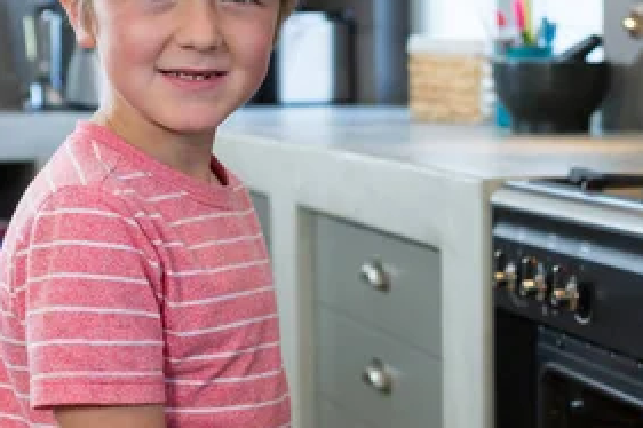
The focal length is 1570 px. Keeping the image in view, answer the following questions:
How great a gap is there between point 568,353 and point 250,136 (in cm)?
112

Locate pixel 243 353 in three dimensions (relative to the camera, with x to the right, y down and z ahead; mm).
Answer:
(-50, 90, 1023)

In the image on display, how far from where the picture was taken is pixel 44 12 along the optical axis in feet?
11.4

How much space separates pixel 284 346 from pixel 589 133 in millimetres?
579

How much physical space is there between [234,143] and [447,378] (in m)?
0.94

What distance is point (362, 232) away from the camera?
213 centimetres

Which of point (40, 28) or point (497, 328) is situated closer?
point (497, 328)

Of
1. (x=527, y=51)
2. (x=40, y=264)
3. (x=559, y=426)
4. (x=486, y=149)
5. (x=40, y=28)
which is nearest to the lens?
(x=40, y=264)

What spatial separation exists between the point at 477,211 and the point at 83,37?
0.75 metres

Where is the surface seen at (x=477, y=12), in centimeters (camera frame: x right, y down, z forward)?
(30, -39, 301)

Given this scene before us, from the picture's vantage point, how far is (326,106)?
3.48m

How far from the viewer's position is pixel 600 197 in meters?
1.49

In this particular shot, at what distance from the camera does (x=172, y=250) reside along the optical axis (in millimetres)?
988

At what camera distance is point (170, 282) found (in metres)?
0.98

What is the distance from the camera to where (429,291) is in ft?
6.24

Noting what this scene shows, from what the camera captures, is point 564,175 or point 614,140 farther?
point 614,140

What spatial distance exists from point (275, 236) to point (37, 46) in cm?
129

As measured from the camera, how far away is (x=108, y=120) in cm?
104

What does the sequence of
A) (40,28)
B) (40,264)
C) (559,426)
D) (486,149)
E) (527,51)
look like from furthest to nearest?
(40,28) > (527,51) > (486,149) > (559,426) > (40,264)

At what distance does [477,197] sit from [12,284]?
0.80m

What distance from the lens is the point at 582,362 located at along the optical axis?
4.95 feet

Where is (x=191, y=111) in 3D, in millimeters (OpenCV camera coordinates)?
(-81, -64, 996)
